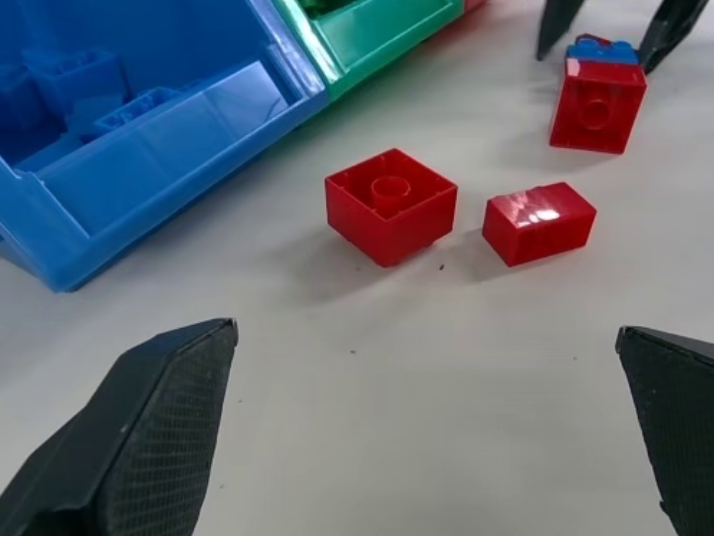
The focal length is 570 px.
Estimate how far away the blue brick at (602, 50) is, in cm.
24.7
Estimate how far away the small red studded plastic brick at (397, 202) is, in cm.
19.3
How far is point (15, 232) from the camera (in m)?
0.15
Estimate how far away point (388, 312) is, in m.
0.18
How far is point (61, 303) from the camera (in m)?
0.18
